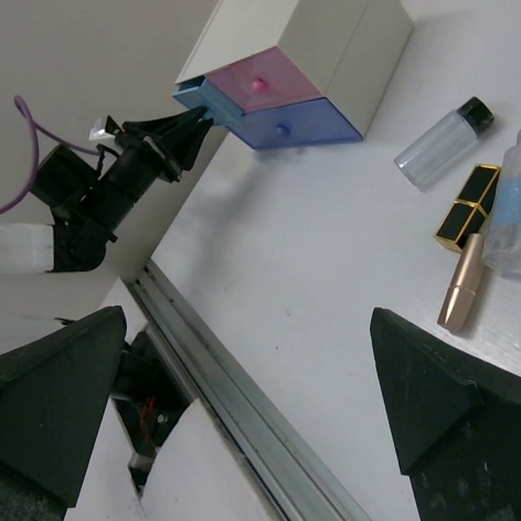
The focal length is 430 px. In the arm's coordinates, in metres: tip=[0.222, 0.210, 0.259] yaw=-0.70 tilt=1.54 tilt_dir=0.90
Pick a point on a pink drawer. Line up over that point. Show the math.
Pink drawer: at (266, 80)
Going straight down, the gripper lands at: (503, 451)
Gap right in the image ≈ -0.084 m
Gap up in the image ≈ 0.383 m
Image right, in the arm's axes = (cos(yaw), sin(yaw)) = (cos(-0.70), sin(-0.70)) = (0.765, -0.644)
Image up, in the arm's axes = (-sin(yaw), cos(yaw)) = (0.644, 0.765)
Move = gap right · image right + gap up · image up = -0.084 · (0.765, -0.644) + 0.383 · (0.644, 0.765) = (0.182, 0.347) m
Target = tip + move = (0.222, 0.210) + (0.182, 0.347) = (0.404, 0.557) m
Distance to move = √(0.182² + 0.347²) = 0.392 m
Lined up before the move (within 0.02 m)? 0.392 ≥ 0.02, so no
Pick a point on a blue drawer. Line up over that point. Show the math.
Blue drawer: at (312, 121)
Going straight down, the gripper lands at: (503, 451)
Gap right in the image ≈ -0.079 m
Gap up in the image ≈ 0.382 m
Image right, in the arm's axes = (cos(yaw), sin(yaw)) = (cos(-0.70), sin(-0.70)) = (0.765, -0.644)
Image up, in the arm's axes = (-sin(yaw), cos(yaw)) = (0.644, 0.765)
Move = gap right · image right + gap up · image up = -0.079 · (0.765, -0.644) + 0.382 · (0.644, 0.765) = (0.186, 0.343) m
Target = tip + move = (0.222, 0.210) + (0.186, 0.343) = (0.408, 0.553) m
Distance to move = √(0.186² + 0.343²) = 0.390 m
Lined up before the move (within 0.02 m)? 0.390 ≥ 0.02, so no
